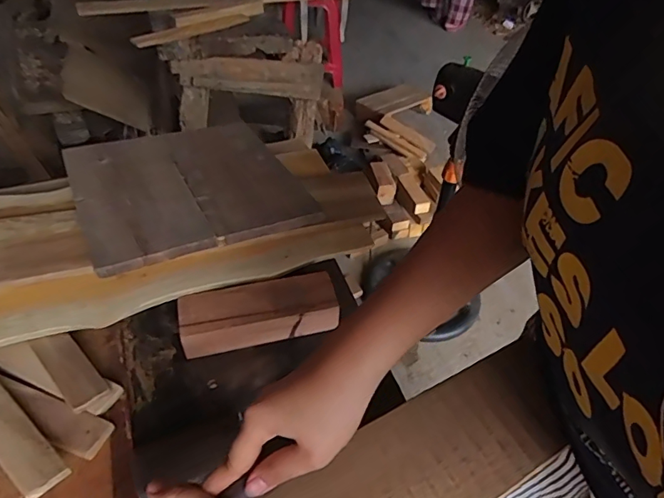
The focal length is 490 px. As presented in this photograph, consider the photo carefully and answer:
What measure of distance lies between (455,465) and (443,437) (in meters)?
0.030

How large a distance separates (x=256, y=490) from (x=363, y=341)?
0.429 feet

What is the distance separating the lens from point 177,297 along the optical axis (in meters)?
0.581

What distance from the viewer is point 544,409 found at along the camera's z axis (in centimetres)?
51.2

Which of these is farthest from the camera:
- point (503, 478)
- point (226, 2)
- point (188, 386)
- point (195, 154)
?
point (226, 2)

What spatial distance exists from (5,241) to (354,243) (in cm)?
40.8

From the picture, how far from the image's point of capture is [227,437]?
1.617 feet

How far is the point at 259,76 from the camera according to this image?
1608 millimetres

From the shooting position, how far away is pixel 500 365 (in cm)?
54.9

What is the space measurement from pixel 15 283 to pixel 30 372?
0.102 meters

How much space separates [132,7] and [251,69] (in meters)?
0.406

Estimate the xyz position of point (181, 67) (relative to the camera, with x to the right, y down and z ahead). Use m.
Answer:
(-0.457, -0.557, 1.539)

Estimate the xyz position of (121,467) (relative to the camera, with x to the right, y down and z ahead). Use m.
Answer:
(-0.193, 0.202, 0.467)

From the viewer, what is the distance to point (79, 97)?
158.9 cm

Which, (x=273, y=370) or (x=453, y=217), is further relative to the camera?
(x=273, y=370)

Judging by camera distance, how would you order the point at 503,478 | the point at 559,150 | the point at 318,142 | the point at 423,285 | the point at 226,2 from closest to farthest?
the point at 559,150
the point at 423,285
the point at 503,478
the point at 226,2
the point at 318,142

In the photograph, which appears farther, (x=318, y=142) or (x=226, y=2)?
(x=318, y=142)

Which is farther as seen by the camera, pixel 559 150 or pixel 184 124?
pixel 184 124

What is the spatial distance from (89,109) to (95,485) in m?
1.454

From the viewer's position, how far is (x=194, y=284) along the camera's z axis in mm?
592

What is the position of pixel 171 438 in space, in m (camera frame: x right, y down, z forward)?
(-0.158, 0.187, 0.496)

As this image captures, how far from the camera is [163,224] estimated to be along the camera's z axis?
57.2cm

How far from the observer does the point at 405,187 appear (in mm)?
1899
